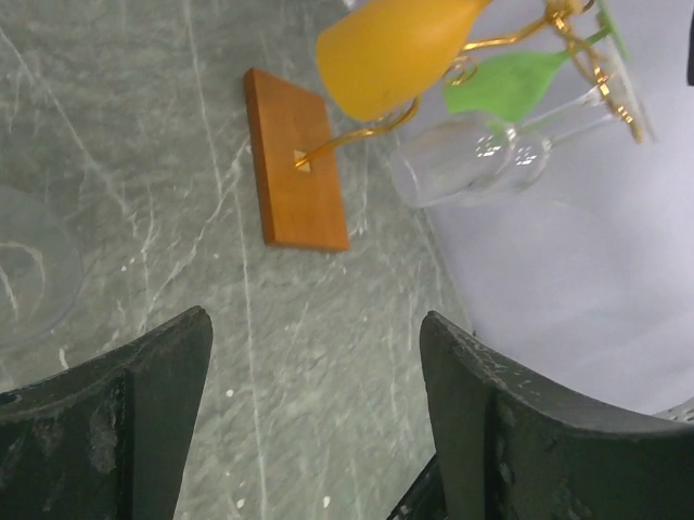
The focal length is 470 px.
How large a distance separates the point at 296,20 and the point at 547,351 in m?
0.666

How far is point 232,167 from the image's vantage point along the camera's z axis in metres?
0.504

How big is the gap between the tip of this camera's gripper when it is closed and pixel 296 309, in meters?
0.373

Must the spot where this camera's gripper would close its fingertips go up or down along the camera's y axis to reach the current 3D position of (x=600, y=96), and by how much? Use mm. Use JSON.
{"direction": "up", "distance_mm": 132}

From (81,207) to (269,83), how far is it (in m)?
0.276

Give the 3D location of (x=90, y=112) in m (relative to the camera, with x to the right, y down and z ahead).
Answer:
(-0.223, -0.129, 0.398)

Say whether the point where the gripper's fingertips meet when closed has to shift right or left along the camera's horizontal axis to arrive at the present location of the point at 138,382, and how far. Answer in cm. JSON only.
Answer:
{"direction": "left", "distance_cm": 3.1}

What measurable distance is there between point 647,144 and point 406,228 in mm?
350

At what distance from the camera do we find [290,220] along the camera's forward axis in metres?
0.518

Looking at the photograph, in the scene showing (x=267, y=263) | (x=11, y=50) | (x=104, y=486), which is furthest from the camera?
(x=267, y=263)

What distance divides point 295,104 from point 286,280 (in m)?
0.224

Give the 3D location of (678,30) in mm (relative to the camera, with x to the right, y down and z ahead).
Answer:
(419, -290, 600)

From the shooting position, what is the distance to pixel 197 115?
1.598 ft

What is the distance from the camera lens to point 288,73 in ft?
2.033

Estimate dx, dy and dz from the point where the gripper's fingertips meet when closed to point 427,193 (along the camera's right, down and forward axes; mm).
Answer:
(79, -75, 252)

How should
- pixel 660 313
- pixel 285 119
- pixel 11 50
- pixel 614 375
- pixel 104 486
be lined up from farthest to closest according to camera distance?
1. pixel 614 375
2. pixel 660 313
3. pixel 285 119
4. pixel 11 50
5. pixel 104 486

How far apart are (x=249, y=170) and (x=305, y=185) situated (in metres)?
0.069

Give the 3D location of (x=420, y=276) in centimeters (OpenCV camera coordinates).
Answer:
(11.3, 2.6, 73.0)

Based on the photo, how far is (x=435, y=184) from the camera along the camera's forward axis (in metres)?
0.391

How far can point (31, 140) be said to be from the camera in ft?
1.166

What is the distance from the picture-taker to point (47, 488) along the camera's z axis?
63 millimetres

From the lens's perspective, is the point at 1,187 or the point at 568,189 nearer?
the point at 1,187

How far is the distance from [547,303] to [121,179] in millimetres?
669

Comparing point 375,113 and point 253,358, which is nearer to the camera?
point 375,113

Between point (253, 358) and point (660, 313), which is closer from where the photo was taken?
point (253, 358)

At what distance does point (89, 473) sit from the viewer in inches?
2.90

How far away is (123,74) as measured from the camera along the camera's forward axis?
432mm
